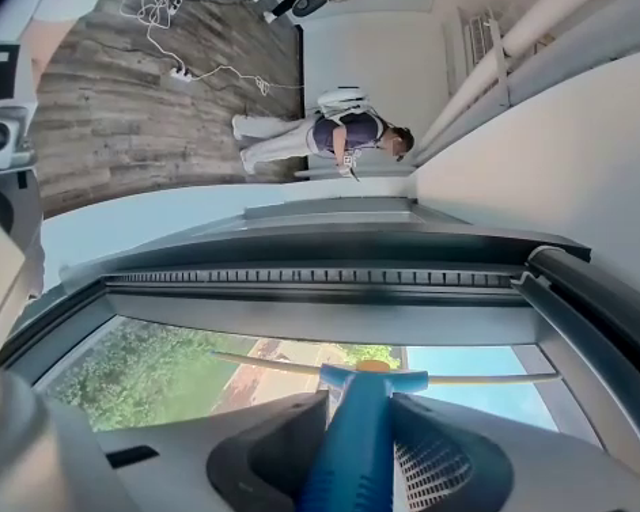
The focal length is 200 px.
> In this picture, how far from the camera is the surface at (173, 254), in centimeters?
30 centimeters
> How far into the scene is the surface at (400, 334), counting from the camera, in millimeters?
188 millimeters
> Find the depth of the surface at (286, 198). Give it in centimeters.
301 centimeters
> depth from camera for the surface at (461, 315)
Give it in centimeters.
16 centimeters
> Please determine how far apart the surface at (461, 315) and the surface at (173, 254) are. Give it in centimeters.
40 centimeters
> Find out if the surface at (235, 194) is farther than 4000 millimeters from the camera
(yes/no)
no
